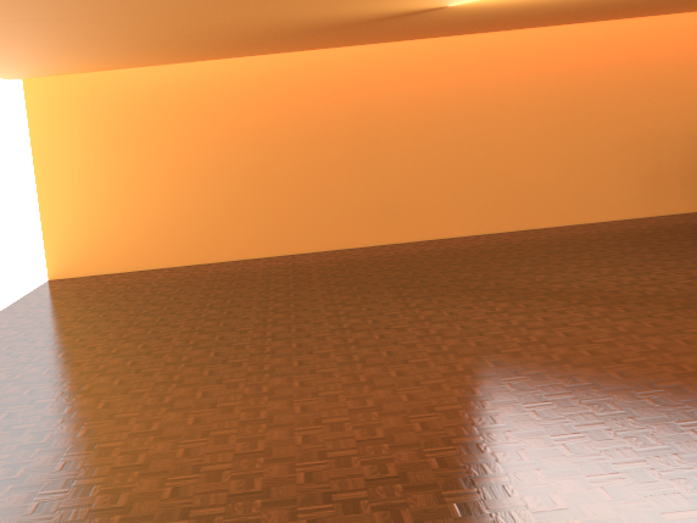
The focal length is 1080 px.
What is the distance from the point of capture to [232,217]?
9.40 metres

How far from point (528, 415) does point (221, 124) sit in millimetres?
5969

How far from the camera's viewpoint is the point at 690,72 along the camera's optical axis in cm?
949

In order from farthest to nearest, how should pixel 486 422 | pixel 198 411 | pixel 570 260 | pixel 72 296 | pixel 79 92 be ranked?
pixel 79 92 > pixel 72 296 > pixel 570 260 > pixel 198 411 > pixel 486 422

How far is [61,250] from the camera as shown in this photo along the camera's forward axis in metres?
9.34

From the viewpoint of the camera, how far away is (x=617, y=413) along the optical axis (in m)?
3.77

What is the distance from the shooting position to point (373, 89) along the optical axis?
9.34 m

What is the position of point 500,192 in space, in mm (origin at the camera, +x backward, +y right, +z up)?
(-9513, 1331, 611)

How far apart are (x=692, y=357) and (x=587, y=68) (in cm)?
544

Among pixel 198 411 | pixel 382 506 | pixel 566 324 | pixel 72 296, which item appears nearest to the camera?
pixel 382 506

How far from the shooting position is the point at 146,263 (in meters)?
9.41

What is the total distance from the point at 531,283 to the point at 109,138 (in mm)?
4269

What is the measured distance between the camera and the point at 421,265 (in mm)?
7990

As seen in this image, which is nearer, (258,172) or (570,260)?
(570,260)

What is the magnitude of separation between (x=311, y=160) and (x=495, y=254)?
204cm

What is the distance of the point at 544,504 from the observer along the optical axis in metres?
2.99

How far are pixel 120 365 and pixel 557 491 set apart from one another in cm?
293

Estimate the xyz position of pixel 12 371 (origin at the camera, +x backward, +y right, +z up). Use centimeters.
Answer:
(-554, -173, -56)

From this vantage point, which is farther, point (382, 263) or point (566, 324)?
point (382, 263)

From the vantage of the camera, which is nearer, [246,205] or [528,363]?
[528,363]

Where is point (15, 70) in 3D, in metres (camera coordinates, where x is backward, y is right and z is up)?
(-7.76, -2.42, 1.39)

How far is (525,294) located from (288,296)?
5.36 feet

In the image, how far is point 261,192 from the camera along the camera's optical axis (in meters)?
9.39
